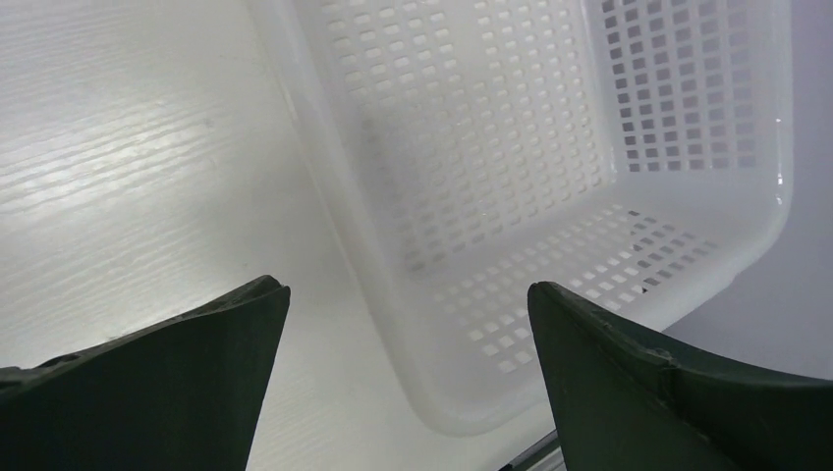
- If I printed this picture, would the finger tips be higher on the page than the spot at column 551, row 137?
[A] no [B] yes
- A
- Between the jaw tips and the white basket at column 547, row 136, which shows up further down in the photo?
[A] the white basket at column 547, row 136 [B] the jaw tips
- B
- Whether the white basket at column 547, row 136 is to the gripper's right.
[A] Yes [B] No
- A
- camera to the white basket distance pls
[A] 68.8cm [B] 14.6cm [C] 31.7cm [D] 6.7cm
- C
